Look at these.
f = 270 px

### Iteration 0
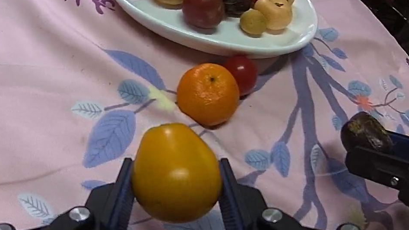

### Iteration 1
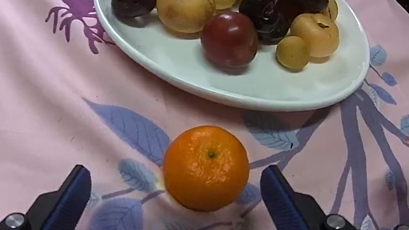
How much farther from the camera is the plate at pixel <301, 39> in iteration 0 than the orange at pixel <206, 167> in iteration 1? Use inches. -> 4.7
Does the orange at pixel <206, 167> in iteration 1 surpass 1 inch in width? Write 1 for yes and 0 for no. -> 1
